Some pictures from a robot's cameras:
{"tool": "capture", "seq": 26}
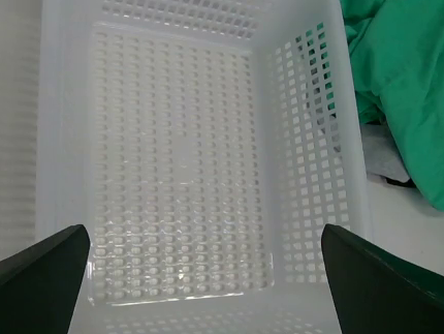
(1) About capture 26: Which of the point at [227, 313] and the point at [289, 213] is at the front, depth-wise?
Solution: the point at [227, 313]
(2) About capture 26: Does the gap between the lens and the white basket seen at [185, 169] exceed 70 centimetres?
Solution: no
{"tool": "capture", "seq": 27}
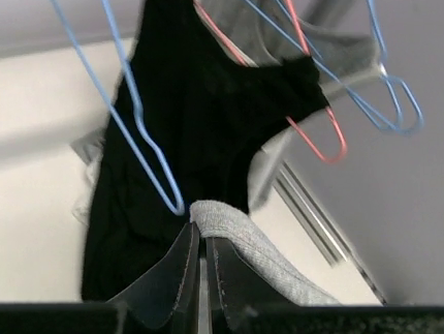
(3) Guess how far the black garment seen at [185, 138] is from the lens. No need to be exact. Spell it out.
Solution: fifty-six centimetres
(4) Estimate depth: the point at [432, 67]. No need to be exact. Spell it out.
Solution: fifty-eight centimetres
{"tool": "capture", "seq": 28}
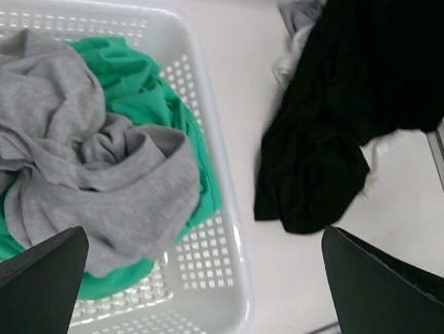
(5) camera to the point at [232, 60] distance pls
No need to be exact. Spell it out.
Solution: fifty-nine centimetres
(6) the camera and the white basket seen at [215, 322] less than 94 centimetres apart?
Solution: yes
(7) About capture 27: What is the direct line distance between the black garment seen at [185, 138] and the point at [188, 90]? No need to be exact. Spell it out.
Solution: seven centimetres
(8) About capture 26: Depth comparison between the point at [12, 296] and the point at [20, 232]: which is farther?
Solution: the point at [20, 232]
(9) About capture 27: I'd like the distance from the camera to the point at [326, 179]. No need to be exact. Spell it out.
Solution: eighty centimetres
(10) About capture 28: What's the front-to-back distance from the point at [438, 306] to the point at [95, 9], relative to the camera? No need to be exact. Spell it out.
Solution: thirty-one centimetres
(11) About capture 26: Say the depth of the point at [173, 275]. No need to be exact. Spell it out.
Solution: thirty-seven centimetres
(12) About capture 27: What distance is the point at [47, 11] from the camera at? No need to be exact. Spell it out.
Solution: seventy-two centimetres
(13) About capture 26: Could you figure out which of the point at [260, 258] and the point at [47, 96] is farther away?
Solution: the point at [260, 258]
